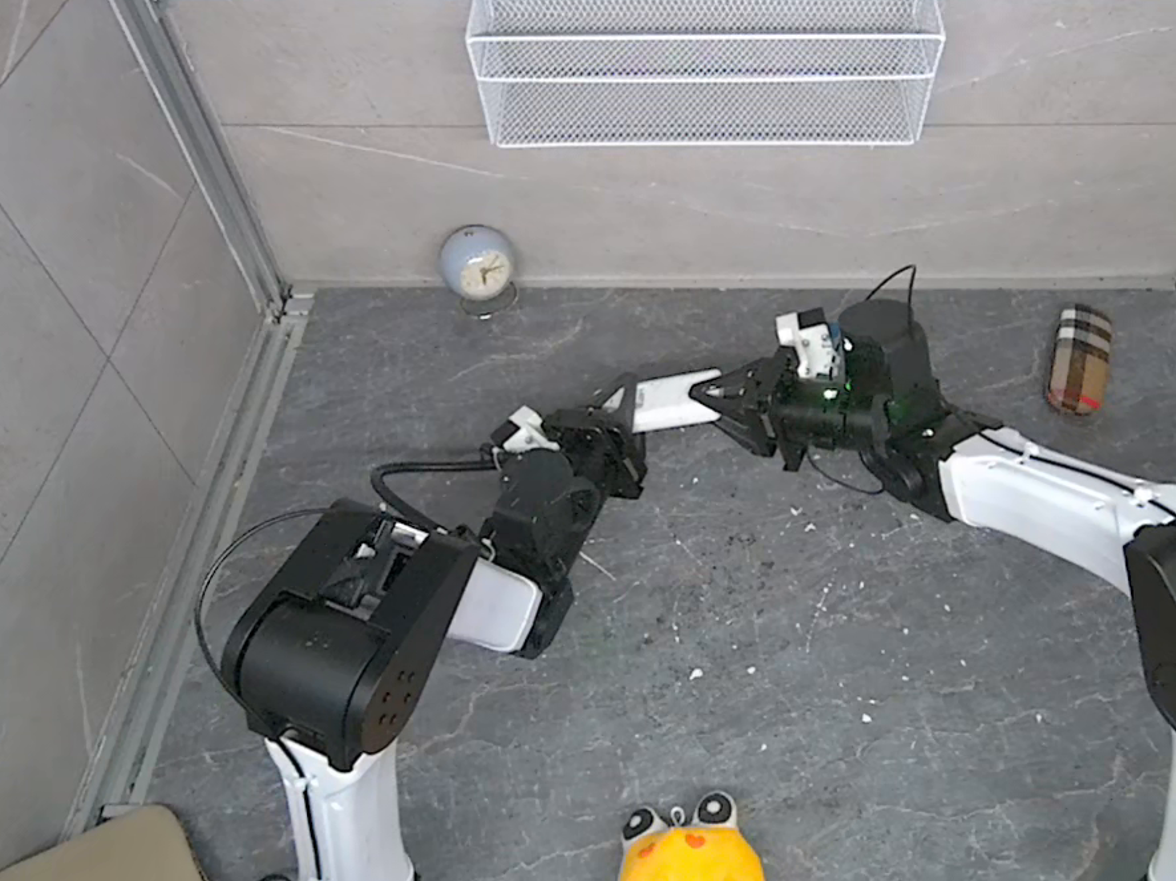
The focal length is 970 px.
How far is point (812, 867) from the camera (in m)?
0.81
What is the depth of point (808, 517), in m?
1.02
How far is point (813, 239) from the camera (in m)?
1.21
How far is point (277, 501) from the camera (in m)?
0.54
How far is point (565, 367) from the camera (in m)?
1.15
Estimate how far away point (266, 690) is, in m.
0.52
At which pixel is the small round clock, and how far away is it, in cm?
(477, 259), 115.6 cm
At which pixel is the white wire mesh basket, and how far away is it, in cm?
(562, 68), 90.0 cm
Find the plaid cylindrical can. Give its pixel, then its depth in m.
(1078, 376), 1.098 m
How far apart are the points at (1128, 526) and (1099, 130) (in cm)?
68.5
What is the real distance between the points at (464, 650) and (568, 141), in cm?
50.6
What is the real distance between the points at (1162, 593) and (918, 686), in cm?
42.9
